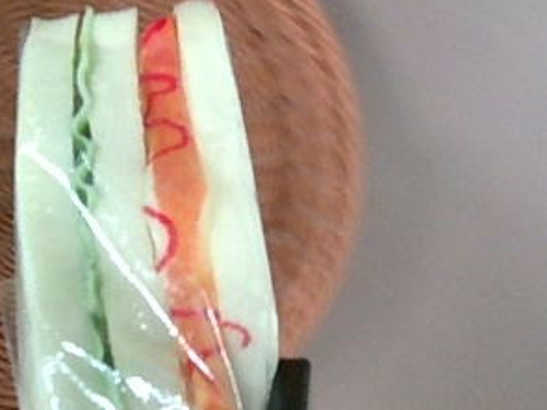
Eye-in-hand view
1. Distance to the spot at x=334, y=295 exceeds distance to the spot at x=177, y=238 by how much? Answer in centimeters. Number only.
26.3
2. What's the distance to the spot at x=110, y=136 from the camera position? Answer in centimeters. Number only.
15.0
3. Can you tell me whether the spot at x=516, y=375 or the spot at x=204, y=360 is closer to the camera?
spot at x=204, y=360
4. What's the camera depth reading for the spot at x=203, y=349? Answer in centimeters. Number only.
14.3
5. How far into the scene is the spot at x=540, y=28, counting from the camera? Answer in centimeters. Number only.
35.0
